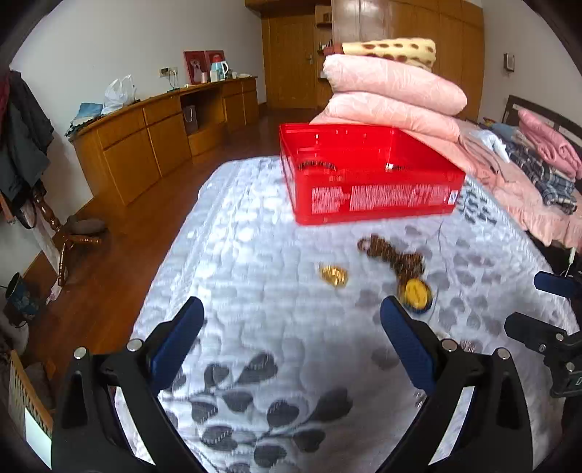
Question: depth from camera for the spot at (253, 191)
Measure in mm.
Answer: From where the picture was taken, the spot at (253, 191) is about 322 millimetres away.

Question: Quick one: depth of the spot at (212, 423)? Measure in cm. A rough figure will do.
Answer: The camera is separated from the spot at (212, 423) by 11 centimetres.

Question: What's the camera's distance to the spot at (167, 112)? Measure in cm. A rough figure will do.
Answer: The distance between the lens and the spot at (167, 112) is 125 centimetres.

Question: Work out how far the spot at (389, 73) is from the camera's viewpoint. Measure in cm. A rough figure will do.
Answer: Relative to the camera, the spot at (389, 73) sits at a depth of 66 centimetres.

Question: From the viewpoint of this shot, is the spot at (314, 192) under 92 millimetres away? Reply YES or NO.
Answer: NO.

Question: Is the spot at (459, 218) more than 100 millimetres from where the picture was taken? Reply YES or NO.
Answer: YES.

